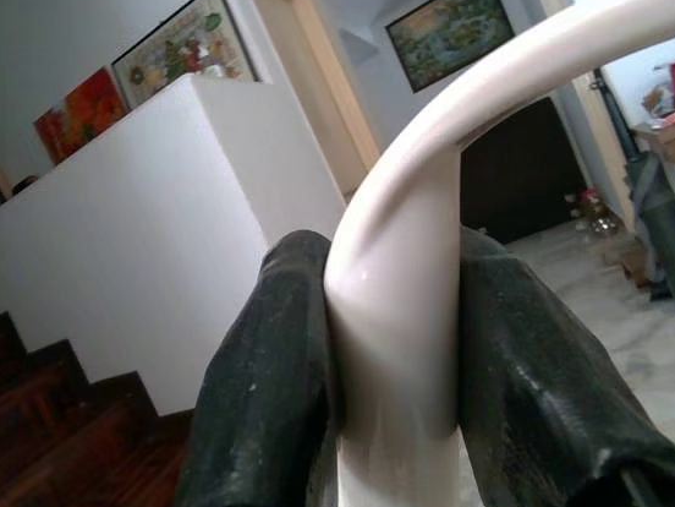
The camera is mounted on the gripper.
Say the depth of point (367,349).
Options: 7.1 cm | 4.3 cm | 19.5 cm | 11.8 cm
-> 7.1 cm
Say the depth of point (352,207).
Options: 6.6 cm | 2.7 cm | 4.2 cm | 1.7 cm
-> 6.6 cm
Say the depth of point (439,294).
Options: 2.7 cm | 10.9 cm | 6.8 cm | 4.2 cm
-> 6.8 cm
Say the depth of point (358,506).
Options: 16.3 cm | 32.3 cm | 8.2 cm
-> 8.2 cm
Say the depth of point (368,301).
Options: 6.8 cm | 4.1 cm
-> 6.8 cm
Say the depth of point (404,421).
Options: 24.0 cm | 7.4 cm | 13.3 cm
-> 7.4 cm
